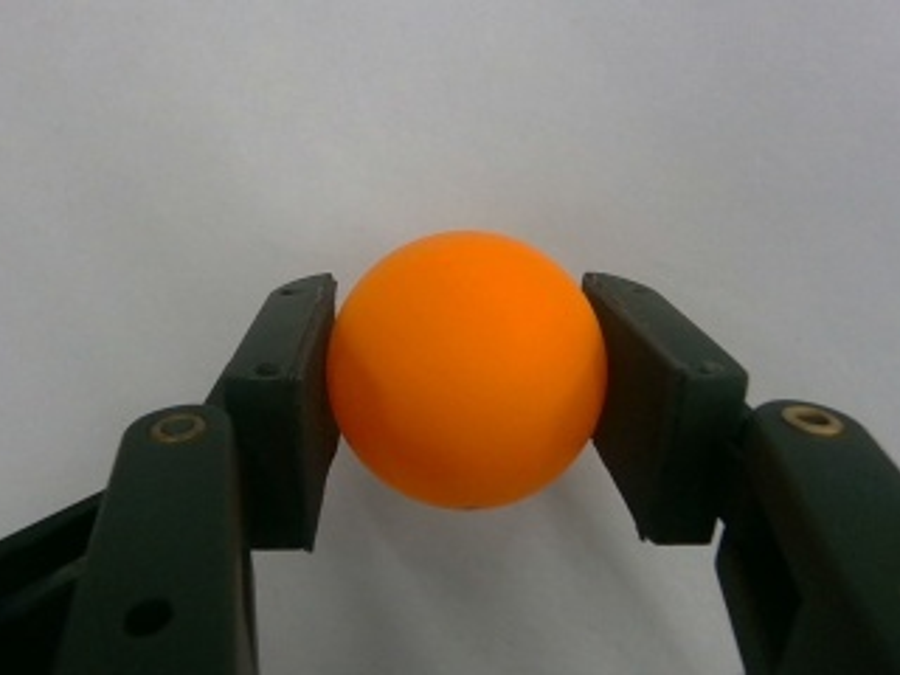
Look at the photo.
Operator: is the orange ball thinner than 8.5cm across
A. Yes
B. No
Robot: A
Operator: From where this photo was taken, how far away is the orange ball?
A. 8.6cm
B. 4.4cm
Robot: A
